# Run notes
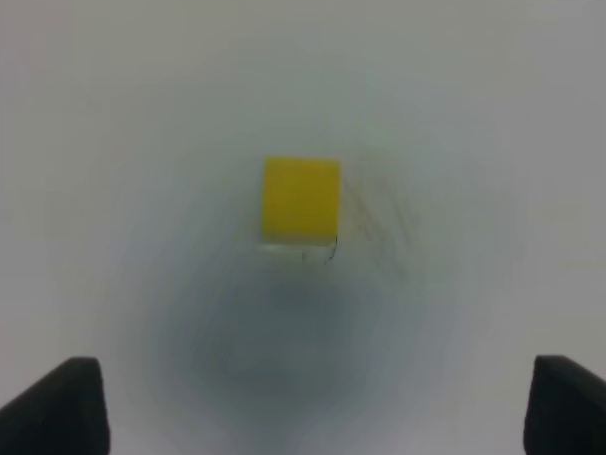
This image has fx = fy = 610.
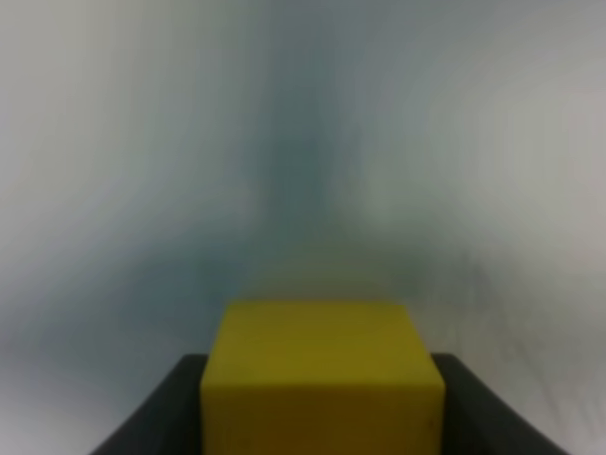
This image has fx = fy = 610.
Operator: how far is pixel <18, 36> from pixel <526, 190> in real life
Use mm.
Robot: ~122 mm.
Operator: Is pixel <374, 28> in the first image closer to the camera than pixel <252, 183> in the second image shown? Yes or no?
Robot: No.
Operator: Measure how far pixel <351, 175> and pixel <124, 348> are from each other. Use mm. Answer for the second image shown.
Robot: ~71 mm.
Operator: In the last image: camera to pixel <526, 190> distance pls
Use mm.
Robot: ~146 mm.
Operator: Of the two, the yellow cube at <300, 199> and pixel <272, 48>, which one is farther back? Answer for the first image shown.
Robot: Pixel <272, 48>.
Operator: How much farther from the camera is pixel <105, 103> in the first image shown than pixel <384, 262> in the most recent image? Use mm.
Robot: 212 mm.
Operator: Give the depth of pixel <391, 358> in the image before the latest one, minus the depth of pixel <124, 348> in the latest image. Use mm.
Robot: 191 mm.
